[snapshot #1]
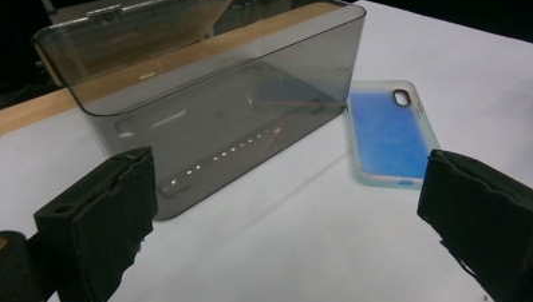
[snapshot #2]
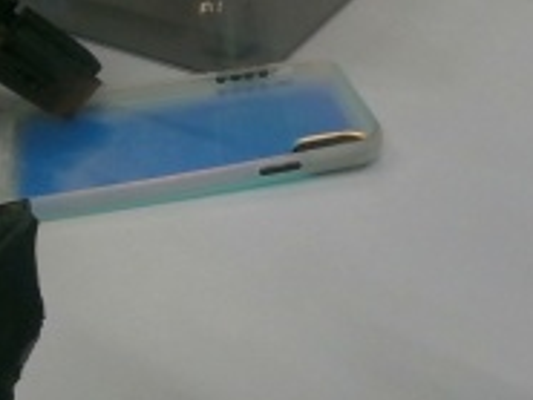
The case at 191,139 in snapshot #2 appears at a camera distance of 25.7 cm.
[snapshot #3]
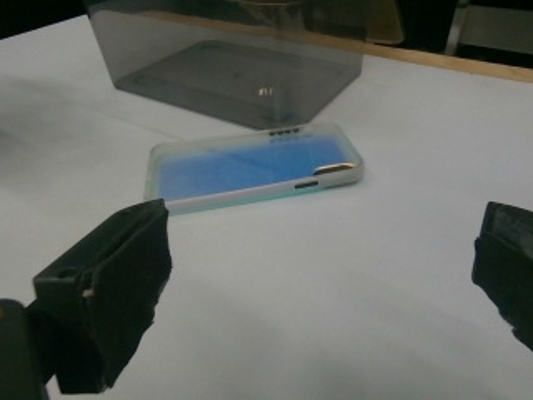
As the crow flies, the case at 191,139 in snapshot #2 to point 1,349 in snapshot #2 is 18.5 cm.
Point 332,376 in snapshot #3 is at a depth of 15.2 cm.
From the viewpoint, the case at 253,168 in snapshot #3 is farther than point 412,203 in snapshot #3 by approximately 3.7 cm.
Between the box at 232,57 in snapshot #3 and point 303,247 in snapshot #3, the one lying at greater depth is the box at 232,57 in snapshot #3.
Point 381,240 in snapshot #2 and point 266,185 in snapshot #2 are 4.9 cm apart.
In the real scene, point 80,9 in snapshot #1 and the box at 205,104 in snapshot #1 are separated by 157.9 cm, point to point.
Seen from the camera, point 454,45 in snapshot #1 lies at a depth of 41.0 cm.
